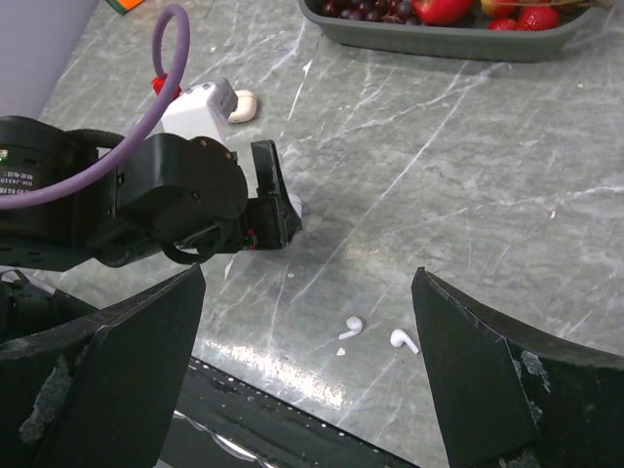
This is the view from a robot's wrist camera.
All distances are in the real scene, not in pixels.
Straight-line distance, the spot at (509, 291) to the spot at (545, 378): 14 in.
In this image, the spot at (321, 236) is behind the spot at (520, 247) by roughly 3 in.
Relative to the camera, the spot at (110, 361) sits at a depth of 3 in.
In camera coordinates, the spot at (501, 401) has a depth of 3 in.
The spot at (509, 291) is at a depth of 15 in.
